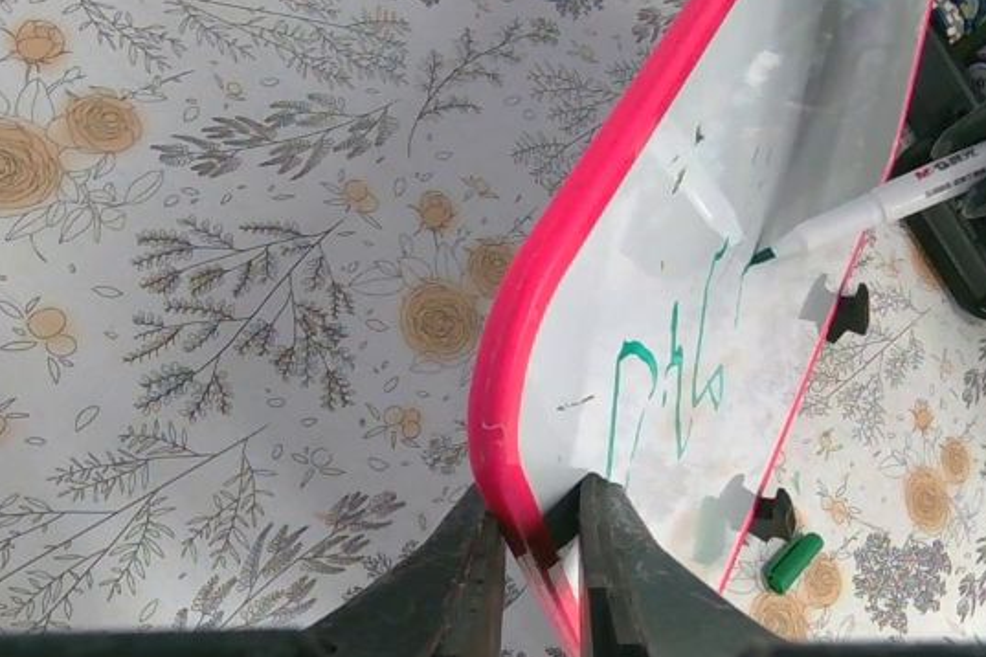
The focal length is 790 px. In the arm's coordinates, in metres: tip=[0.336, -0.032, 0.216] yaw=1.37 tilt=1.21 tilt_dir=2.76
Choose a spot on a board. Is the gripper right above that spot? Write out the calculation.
Board: at (652, 347)
Spot straight below the gripper: (343, 573)
Error right in the picture ≈ 0.018 m
Error up in the picture ≈ 0.031 m
Picture right, in the arm's axes = (cos(yaw), sin(yaw)) = (cos(1.37), sin(1.37)) = (0.199, 0.980)
Picture up, in the arm's axes = (-sin(yaw), cos(yaw)) = (-0.980, 0.199)
Move = error right · picture right + error up · picture up = 0.018 · (0.199, 0.980) + 0.031 · (-0.980, 0.199) = (-0.027, 0.024) m
New position = tip + move = (0.336, -0.032) + (-0.027, 0.024) = (0.309, -0.008) m
Length of the move = √((-0.027)² + 0.024²) = 0.036 m
Lined up (within 0.02 m)? 0.036 ≥ 0.02, so no
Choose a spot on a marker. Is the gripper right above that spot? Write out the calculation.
Marker: at (944, 180)
Spot straight below the gripper: (343, 573)
Error right in the picture ≈ 0.100 m
Error up in the picture ≈ 0.086 m
Picture right, in the arm's axes = (cos(yaw), sin(yaw)) = (cos(1.37), sin(1.37)) = (0.199, 0.980)
Picture up, in the arm's axes = (-sin(yaw), cos(yaw)) = (-0.980, 0.199)
Move = error right · picture right + error up · picture up = 0.100 · (0.199, 0.980) + 0.086 · (-0.980, 0.199) = (-0.064, 0.115) m
New position = tip + move = (0.336, -0.032) + (-0.064, 0.115) = (0.272, 0.083) m
Length of the move = √((-0.064)² + 0.115²) = 0.132 m
Lined up (within 0.02 m)? 0.132 ≥ 0.02, so no
